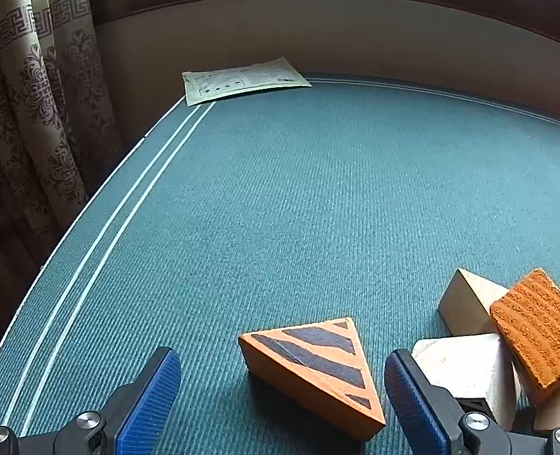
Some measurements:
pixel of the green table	(335, 198)
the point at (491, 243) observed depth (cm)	18.3
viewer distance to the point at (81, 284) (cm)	17.0
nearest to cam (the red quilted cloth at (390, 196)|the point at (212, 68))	red quilted cloth not found
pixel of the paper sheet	(244, 80)
